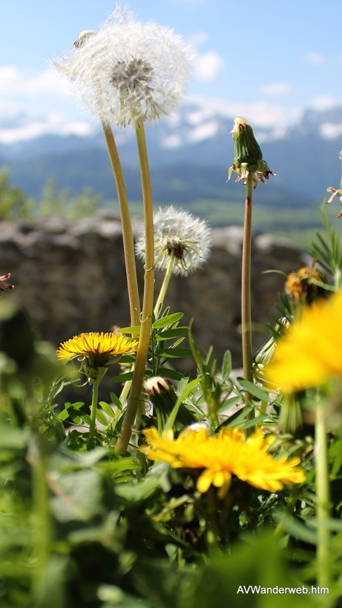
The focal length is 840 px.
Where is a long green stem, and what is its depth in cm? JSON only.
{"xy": [148, 298], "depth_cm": 28.3}
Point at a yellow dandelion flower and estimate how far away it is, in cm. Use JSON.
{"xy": [224, 458], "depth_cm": 21.7}
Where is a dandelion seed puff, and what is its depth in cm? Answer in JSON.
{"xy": [127, 70], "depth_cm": 29.0}
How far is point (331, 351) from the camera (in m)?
0.176
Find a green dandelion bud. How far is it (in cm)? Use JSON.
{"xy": [248, 155], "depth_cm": 32.3}
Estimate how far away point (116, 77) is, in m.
0.286
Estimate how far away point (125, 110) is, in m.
0.280
